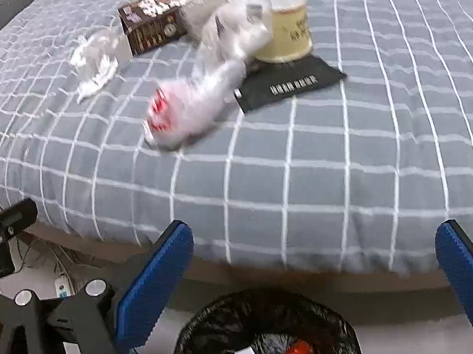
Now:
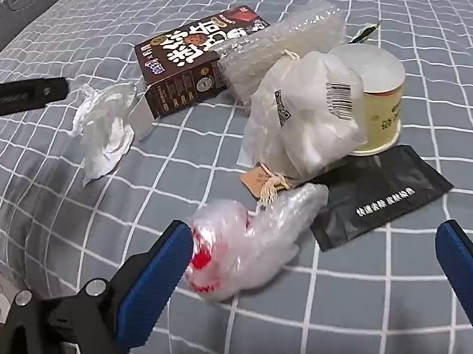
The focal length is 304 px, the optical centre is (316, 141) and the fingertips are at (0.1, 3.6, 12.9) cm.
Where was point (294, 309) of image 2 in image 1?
[221, 147]
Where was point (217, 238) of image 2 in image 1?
[171, 91]
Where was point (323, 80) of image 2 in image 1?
[245, 3]
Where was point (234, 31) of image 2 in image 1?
out of view
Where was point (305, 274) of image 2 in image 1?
[231, 128]
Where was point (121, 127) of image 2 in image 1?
[107, 61]
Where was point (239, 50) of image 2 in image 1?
[194, 1]
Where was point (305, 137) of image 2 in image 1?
[233, 41]
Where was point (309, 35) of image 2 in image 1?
out of view
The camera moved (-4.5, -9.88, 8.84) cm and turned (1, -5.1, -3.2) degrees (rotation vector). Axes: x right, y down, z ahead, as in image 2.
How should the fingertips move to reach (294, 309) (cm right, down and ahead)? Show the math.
In image 1: (221, 147)
Lens distortion: too large to triangulate
Estimated depth ≈ 17.1 cm
Right of the camera ≈ -1.4 cm
Down from the camera ≈ 10.7 cm
Offset = (right, down, depth) − fingertips = (-1.4, 10.7, 17.1) − (0.1, 3.6, 12.9) = (-1.5, 7.1, 4.2) cm
Would the fingertips close on that exact spot? no
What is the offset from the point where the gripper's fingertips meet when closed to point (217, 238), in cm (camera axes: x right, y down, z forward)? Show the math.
In image 1: (171, 91)
Lens distortion: too large to triangulate
Estimated depth ≈ 15.6 cm
Right of the camera ≈ -5.5 cm
Down from the camera ≈ 5.4 cm
Offset = (right, down, depth) − fingertips = (-5.5, 5.4, 15.6) − (0.1, 3.6, 12.9) = (-5.6, 1.8, 2.7) cm
Would the fingertips close on that exact spot? no
